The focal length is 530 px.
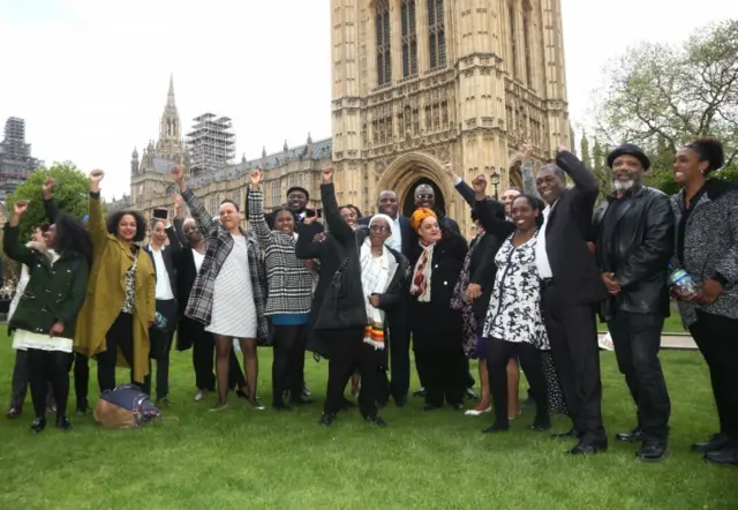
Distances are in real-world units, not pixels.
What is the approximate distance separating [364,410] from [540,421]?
165 centimetres

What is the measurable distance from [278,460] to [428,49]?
32355 mm

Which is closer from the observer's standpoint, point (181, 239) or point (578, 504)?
point (578, 504)

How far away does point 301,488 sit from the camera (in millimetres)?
3309

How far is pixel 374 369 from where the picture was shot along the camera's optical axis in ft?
17.1

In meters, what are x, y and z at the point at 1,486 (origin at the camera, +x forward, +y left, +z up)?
(3.51, 2.44, -1.53)

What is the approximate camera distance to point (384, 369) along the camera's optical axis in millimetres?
6070

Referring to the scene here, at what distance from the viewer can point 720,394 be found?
4105 millimetres

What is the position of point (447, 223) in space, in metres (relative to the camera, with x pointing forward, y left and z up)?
(6.28, -0.94, 0.38)

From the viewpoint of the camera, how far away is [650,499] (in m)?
3.06

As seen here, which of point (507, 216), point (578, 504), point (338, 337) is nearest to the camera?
point (578, 504)

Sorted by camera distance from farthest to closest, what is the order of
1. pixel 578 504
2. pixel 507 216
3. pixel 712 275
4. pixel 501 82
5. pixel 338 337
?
pixel 501 82
pixel 507 216
pixel 338 337
pixel 712 275
pixel 578 504

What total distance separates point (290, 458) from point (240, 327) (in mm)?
2137

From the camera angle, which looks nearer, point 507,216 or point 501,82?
point 507,216

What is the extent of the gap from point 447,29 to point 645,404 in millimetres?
31223

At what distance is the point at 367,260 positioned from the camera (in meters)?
5.46

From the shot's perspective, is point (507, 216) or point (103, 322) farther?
point (507, 216)

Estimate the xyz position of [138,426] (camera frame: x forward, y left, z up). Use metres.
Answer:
(5.07, 2.21, -1.64)

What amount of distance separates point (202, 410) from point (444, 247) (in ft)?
10.7

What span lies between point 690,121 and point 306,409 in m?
24.6

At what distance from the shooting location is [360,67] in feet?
113

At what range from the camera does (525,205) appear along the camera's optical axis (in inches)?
186

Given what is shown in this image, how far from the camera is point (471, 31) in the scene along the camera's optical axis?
29625 millimetres
